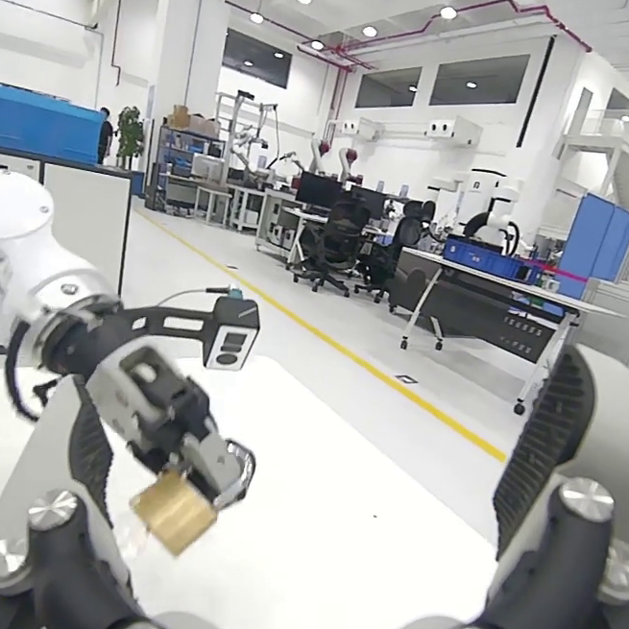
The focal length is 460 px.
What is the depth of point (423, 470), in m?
1.955
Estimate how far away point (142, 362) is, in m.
0.292
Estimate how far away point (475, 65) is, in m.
5.925
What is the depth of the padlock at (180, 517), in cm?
28.8
